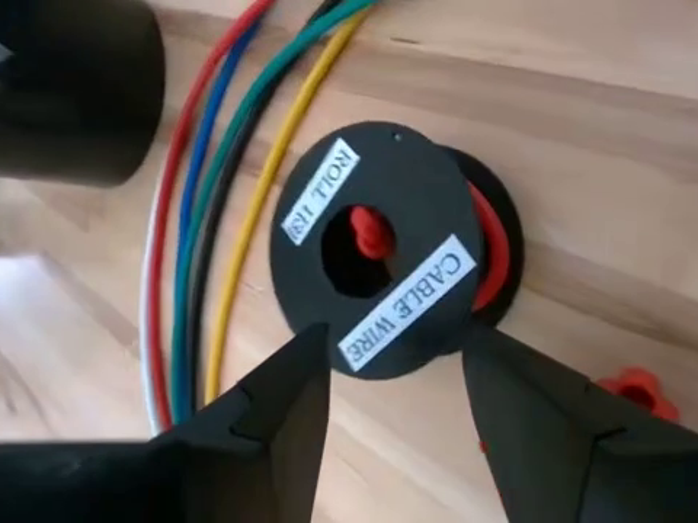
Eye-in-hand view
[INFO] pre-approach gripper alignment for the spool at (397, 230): left: 0.000 meters / up: 0.021 meters
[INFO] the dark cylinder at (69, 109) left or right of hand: left
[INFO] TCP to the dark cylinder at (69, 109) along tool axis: 0.107 meters
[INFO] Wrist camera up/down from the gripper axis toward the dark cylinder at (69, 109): up
